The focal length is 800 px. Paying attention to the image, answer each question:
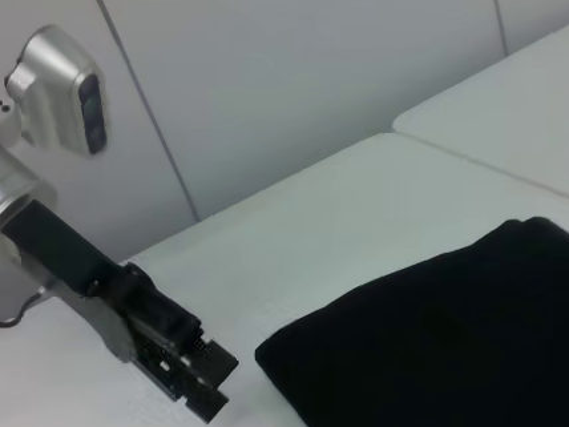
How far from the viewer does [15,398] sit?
627 mm

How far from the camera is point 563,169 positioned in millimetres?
642

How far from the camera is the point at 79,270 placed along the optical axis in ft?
1.52

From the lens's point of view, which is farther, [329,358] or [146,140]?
[146,140]

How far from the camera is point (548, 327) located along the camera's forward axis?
480mm

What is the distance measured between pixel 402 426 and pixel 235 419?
116 millimetres

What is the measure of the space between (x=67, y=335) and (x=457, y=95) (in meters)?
0.46

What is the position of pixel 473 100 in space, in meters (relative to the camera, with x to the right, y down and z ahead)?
(0.194, -0.116, 0.824)

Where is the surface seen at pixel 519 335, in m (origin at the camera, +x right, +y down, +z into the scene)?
(0.142, 0.074, 0.482)

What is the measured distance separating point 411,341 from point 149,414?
0.18 meters

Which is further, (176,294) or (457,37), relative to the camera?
(457,37)

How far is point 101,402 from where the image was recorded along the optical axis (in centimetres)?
58.1

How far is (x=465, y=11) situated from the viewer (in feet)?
2.91

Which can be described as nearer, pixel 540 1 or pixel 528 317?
pixel 528 317

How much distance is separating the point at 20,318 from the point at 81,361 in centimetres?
13.4

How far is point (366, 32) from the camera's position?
855 mm

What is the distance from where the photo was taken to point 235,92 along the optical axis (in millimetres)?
830
